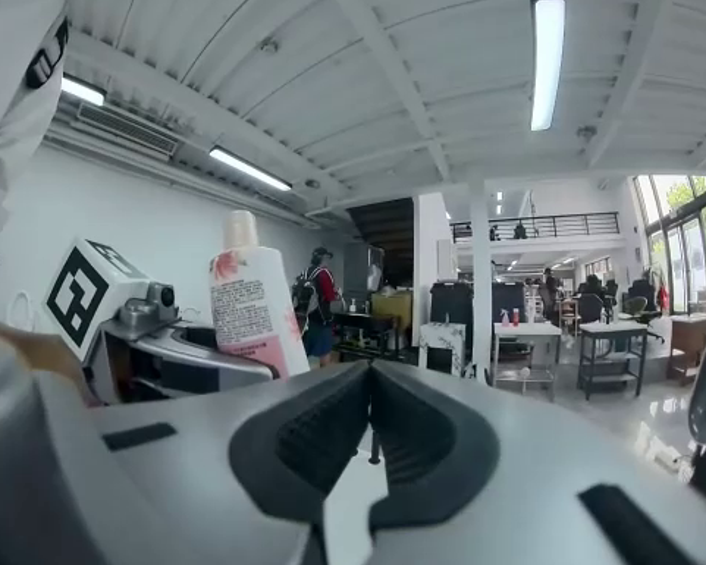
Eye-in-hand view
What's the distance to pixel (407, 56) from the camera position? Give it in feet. Approximately 3.8 ft.
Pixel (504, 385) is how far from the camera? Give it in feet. Roughly 8.1 ft from the viewpoint.
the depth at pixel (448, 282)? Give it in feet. The camera is 10.0 ft from pixel (448, 282).
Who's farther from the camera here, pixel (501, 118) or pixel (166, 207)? It would be pixel (166, 207).
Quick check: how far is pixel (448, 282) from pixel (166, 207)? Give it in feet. Roughly 14.6 ft in a straight line.
